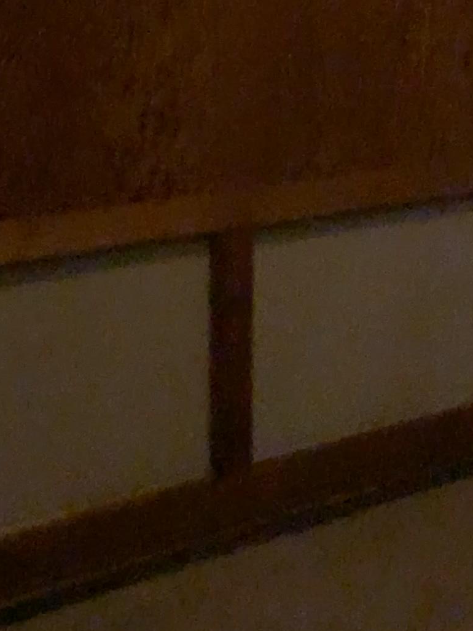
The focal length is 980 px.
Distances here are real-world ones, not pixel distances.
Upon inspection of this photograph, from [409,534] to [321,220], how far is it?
876 millimetres

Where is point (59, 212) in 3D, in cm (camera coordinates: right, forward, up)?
(-40, 218, 23)

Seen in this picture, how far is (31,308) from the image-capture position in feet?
7.36

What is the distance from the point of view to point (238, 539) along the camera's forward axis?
8.84 ft

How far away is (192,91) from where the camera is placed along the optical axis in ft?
7.43

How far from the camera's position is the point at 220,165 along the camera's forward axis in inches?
93.1

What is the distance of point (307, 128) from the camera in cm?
247

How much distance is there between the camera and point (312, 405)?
109 inches

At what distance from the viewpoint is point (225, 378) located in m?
2.57

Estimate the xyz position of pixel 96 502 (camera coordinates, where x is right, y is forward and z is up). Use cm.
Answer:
(-35, 249, -46)

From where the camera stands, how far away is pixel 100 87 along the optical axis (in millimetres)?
2139

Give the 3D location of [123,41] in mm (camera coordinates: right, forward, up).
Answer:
(-250, 2134, 610)

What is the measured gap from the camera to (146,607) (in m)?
2.41
